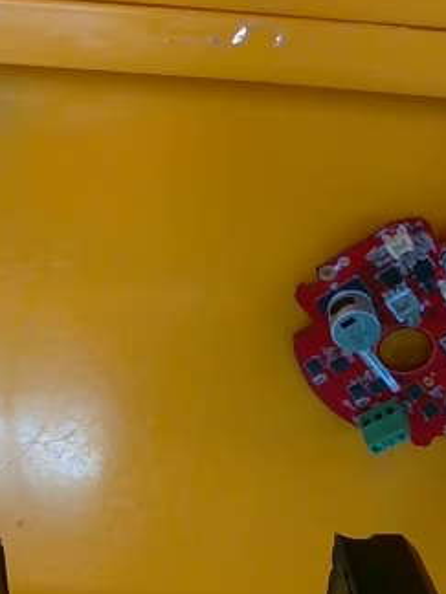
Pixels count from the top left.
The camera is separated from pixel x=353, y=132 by 9.3 inches.
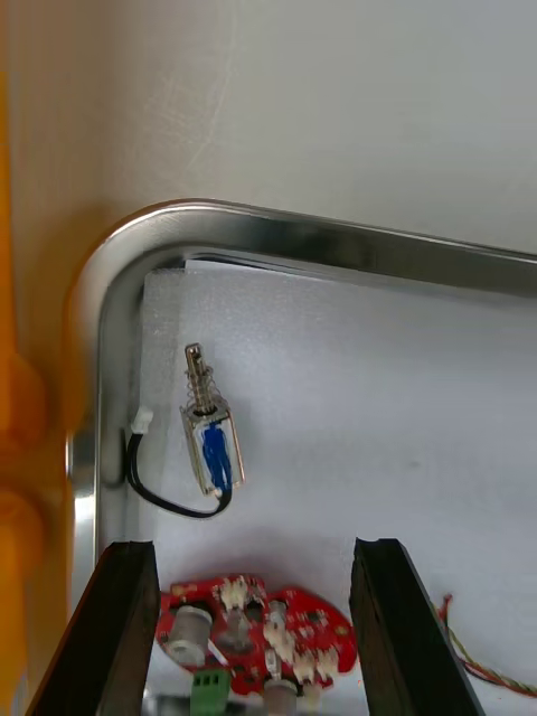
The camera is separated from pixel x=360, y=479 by 6.8 inches.
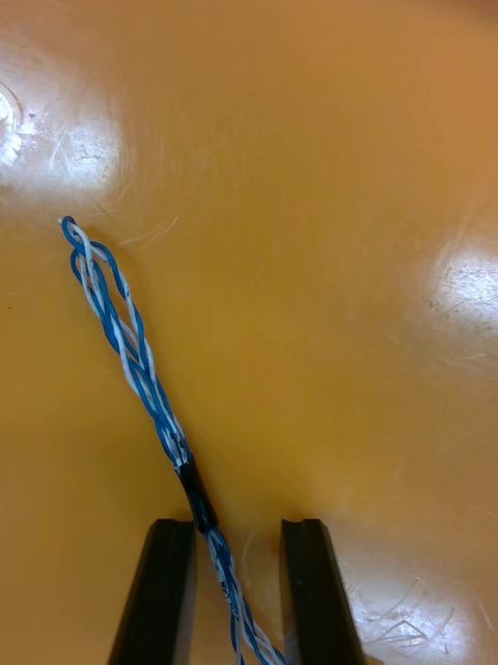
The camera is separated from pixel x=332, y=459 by 4.0 inches.
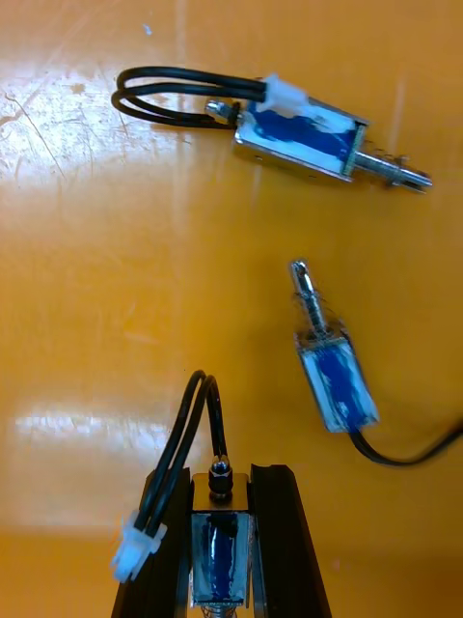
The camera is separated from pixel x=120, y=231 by 4.4 inches.
